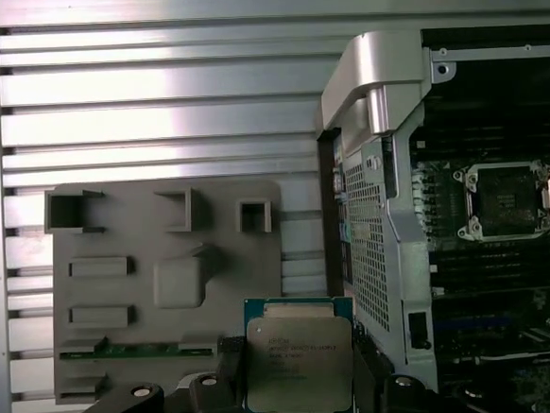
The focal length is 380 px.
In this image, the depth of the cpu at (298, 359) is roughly 15.0 cm.
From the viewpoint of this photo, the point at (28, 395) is 36.2 cm away.
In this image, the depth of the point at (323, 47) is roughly 38.0 cm.
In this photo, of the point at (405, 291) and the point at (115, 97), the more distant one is the point at (115, 97).
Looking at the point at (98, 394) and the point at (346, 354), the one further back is the point at (98, 394).
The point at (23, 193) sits 36.8 cm from the camera.
